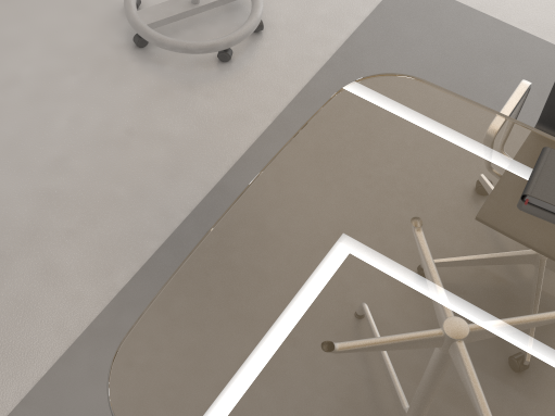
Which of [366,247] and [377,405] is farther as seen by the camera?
[366,247]

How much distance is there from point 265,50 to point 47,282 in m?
1.32

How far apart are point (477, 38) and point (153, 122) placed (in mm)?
1357

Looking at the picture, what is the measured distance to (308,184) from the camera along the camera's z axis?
8.04 ft

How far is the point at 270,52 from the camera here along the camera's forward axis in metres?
3.77

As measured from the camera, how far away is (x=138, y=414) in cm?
203

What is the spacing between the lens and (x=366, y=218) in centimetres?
240

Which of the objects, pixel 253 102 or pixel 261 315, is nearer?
pixel 261 315

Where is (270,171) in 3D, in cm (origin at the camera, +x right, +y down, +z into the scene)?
(-2, -9, 247)

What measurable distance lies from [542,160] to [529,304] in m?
0.43

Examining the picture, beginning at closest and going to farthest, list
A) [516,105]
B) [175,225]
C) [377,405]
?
[377,405] → [516,105] → [175,225]

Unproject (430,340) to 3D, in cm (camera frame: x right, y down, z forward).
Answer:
(35, 30, 220)

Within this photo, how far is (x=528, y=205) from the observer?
2466mm

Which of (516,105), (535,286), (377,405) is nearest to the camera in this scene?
(377,405)

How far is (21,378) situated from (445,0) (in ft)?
7.63

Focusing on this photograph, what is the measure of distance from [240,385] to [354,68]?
6.34 feet

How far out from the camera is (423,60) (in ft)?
12.5

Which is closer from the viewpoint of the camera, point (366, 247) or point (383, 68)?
point (366, 247)

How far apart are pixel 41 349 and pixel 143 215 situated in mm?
594

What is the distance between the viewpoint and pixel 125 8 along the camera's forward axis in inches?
146

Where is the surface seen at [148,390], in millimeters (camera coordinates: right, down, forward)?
(-280, 395, 2065)

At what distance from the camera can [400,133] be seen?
2.58 metres

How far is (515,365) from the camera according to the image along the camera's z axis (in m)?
2.18
